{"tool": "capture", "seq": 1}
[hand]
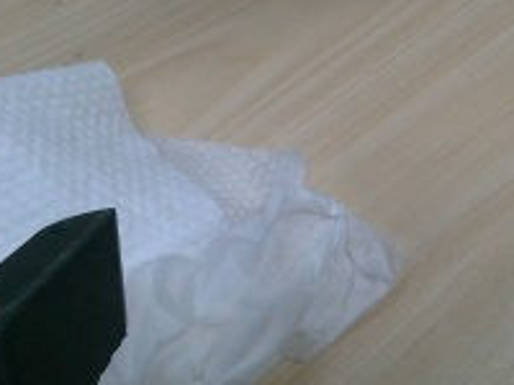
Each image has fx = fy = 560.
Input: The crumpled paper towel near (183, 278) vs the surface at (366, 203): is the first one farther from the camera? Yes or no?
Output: no
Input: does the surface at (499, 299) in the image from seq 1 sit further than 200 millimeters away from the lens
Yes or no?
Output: no
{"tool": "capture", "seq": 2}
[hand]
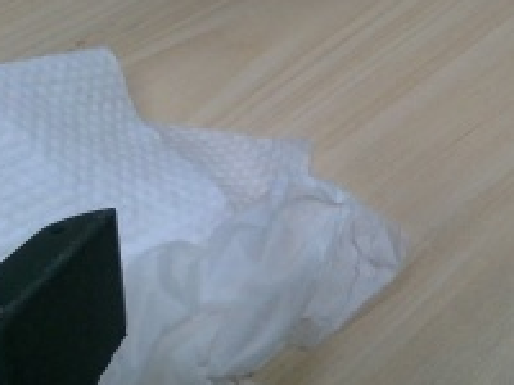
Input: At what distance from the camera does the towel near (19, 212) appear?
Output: roughly 135 millimeters
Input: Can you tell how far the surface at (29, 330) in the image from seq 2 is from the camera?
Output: roughly 69 millimeters
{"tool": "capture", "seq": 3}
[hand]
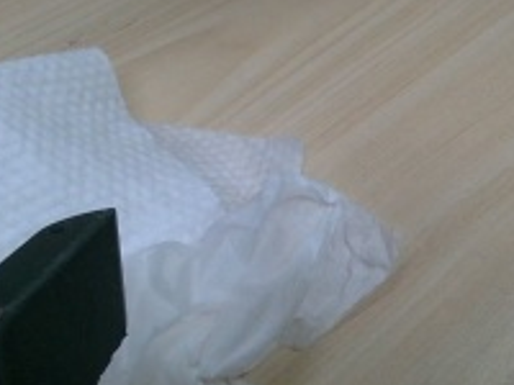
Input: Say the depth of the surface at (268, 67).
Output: roughly 193 millimeters
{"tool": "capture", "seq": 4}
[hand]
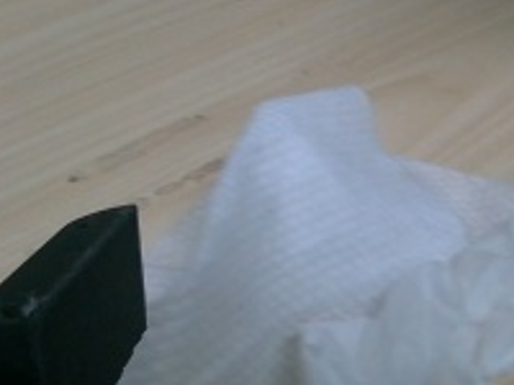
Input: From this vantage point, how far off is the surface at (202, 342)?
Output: roughly 140 millimeters
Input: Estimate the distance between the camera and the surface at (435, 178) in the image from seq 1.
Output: roughly 166 millimeters
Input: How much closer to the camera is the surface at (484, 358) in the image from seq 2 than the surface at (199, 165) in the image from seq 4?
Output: 79 millimeters
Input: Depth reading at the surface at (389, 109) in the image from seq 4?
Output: roughly 220 millimeters
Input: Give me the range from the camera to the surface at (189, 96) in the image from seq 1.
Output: roughly 194 millimeters
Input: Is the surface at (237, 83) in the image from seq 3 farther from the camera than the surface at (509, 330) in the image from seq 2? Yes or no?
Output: yes
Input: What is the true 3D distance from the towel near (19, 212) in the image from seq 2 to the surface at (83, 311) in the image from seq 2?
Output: roughly 63 millimeters
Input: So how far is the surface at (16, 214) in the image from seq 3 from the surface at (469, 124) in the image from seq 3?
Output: roughly 132 millimeters
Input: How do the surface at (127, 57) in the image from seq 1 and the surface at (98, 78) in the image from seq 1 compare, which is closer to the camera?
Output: the surface at (98, 78) in the image from seq 1
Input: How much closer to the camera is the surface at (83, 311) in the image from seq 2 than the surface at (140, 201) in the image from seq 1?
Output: 67 millimeters
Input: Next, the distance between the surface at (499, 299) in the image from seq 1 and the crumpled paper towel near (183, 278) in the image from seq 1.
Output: roughly 82 millimeters
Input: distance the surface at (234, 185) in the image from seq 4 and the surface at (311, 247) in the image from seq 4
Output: roughly 30 millimeters
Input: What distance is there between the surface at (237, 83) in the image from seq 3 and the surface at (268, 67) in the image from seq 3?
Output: roughly 12 millimeters
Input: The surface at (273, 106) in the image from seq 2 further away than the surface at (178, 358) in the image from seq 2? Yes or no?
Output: yes
